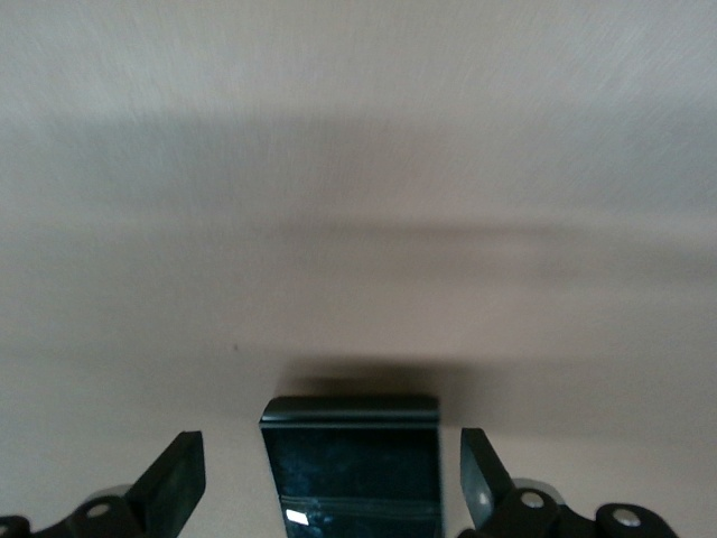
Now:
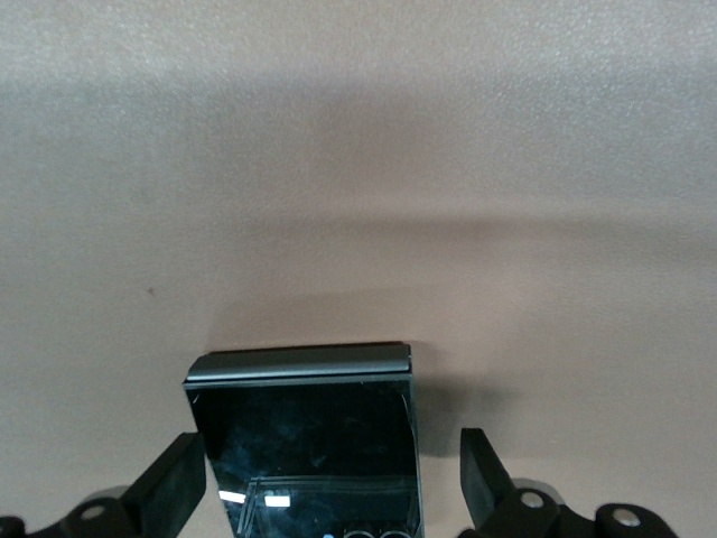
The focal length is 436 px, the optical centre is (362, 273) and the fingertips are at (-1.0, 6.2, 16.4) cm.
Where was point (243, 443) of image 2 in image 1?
[303, 472]
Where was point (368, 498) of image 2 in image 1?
[401, 522]
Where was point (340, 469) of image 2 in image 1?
[379, 495]
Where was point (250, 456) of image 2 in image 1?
[308, 483]
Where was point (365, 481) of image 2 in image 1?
[399, 506]
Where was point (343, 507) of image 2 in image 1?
[380, 529]
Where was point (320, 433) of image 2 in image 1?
[364, 466]
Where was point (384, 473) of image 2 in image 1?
[415, 500]
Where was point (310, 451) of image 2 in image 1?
[356, 480]
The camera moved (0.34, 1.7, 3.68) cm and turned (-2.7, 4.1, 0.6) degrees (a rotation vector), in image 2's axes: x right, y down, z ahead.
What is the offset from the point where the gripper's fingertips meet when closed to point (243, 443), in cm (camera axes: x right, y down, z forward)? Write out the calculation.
In image 1: (303, 472)
Lens distortion: small
Without the rotation = (303, 472) rotated by (2.7, -4.1, -0.6) degrees = (274, 451)
Disparity in x = 274 - 243 = 31 px
Pixels from centre = 274 - 362 = -88 px
Depth = (focal length × move right - pixels from centre × move ahead) / disparity = (436 × 0.34 - (-88) × 3.68) / 31 = (148.24 - (-323.84)) / 31 = 472.08 / 31 = 15.2 cm
Right of the camera = (x - centre x) × depth / focal length = (243 - 362) × 15.2 / 436 = -4.1 cm
Down from the camera = (y - centre y) × depth / focal length = (443 - 273) × 15.2 / 436 = 5.9 cm
From the fingertips = (right, down, depth) - fingertips = (-4.1, 5.9, 15.2) - (-1.0, 6.2, 16.4) = (-3.1, -0.3, -1.2) cm
Between the fingers? maybe
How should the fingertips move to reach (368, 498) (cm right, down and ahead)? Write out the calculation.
In image 1: (401, 522)
Lens distortion: small
Without the rotation = (401, 522) rotated by (2.7, -4.1, -0.6) degrees = (372, 494)
Disparity in x = 372 - 368 = 4 px, too small to triangulate
Estimated depth ≈ 15.0 cm
Right of the camera = (x - centre x) × depth / focal length = (368 - 362) × 15.0 / 436 = 0.2 cm
Down from the camera = (y - centre y) × depth / focal length = (498 - 273) × 15.0 / 436 = 7.7 cm
From the fingertips = (right, down, depth) - fingertips = (0.2, 7.7, 15.0) - (-1.0, 6.2, 16.4) = (1.2, 1.5, -1.4) cm
Between the fingers? maybe
